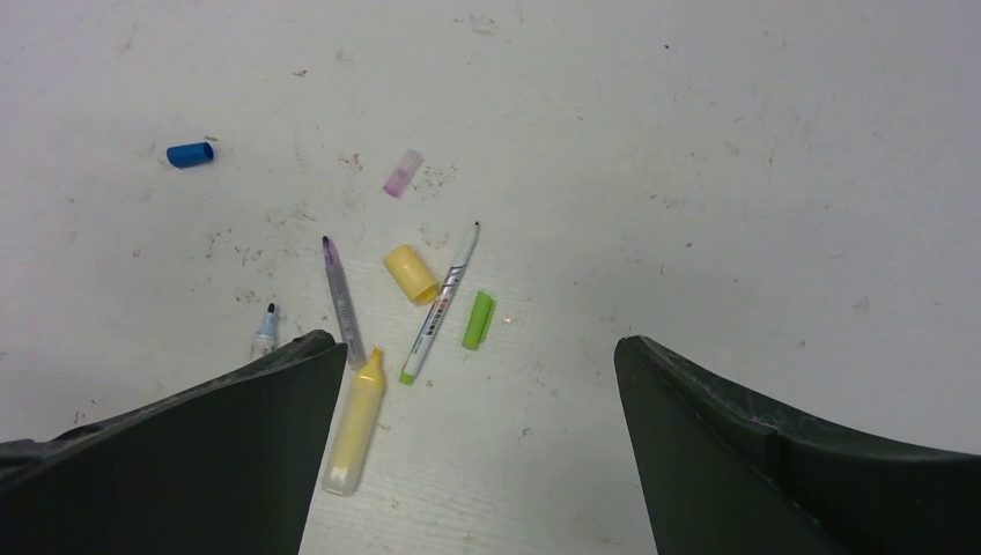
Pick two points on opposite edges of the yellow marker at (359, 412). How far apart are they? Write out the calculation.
Physical size ≈ 10.3 cm
Edge pixels: (336, 492), (378, 349)
Size in pixels = √((378 - 336)² + (492 - 349)²) = 149 px
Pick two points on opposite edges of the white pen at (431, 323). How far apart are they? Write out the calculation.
Physical size ≈ 13.1 cm
Edge pixels: (404, 383), (477, 222)
Size in pixels = √((477 - 404)² + (383 - 222)²) = 177 px
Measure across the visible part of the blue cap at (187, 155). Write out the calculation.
Physical size ≈ 3.6 cm
Edge pixels: (168, 158), (213, 152)
Size in pixels = √((213 - 168)² + (158 - 152)²) = 45 px
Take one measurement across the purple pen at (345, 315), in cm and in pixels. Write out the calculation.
Physical size ≈ 10.4 cm
Edge pixels: (325, 236), (358, 367)
Size in pixels = √((358 - 325)² + (367 - 236)²) = 135 px
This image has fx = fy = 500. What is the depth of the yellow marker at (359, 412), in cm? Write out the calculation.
Depth = focal length · physical size / size in pixels = 500 · 10.3 / 149 = 34.6 cm
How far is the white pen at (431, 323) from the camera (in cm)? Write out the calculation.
Depth = focal length · physical size / size in pixels = 500 · 13.1 / 177 = 37.0 cm
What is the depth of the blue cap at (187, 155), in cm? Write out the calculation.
Depth = focal length · physical size / size in pixels = 500 · 3.6 / 45 = 40.0 cm
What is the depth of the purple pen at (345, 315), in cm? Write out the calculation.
Depth = focal length · physical size / size in pixels = 500 · 10.4 / 135 = 38.5 cm
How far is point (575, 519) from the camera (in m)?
0.346
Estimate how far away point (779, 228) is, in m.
0.380
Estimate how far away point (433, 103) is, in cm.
41.3
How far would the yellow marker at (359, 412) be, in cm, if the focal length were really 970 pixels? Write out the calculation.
Depth = focal length · physical size / size in pixels = 970 · 10.3 / 149 = 67.1 cm
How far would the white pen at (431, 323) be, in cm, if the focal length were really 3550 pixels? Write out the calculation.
Depth = focal length · physical size / size in pixels = 3550 · 13.1 / 177 = 262.7 cm
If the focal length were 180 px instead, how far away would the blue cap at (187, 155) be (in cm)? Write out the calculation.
Depth = focal length · physical size / size in pixels = 180 · 3.6 / 45 = 14.4 cm
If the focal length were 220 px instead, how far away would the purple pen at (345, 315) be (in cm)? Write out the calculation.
Depth = focal length · physical size / size in pixels = 220 · 10.4 / 135 = 16.9 cm
